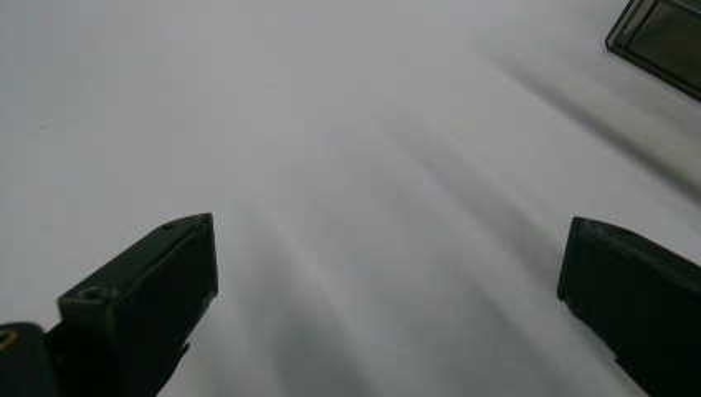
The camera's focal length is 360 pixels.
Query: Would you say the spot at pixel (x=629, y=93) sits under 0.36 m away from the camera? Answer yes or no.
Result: Yes
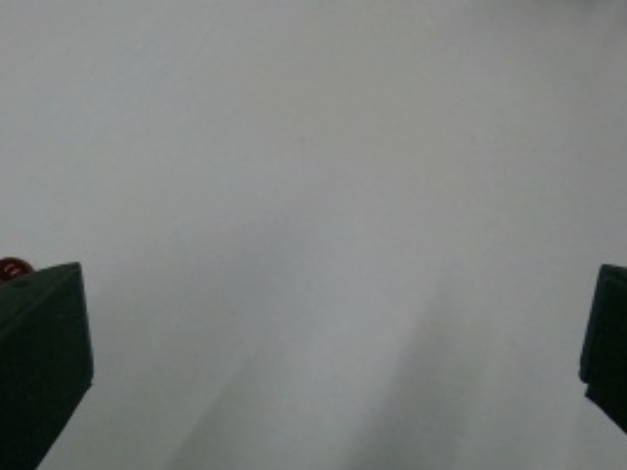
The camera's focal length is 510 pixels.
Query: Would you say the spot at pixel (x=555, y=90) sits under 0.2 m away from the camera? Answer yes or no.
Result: No
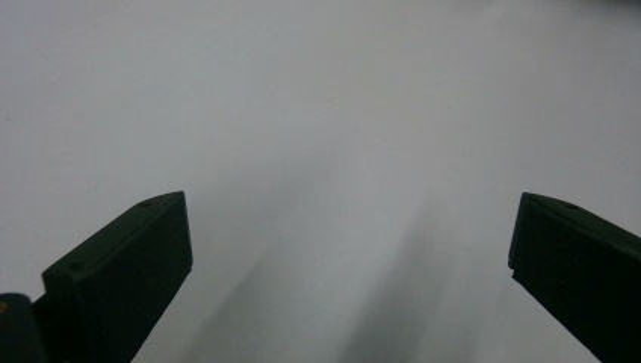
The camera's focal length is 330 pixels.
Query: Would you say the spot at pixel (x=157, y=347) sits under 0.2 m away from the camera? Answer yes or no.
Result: Yes
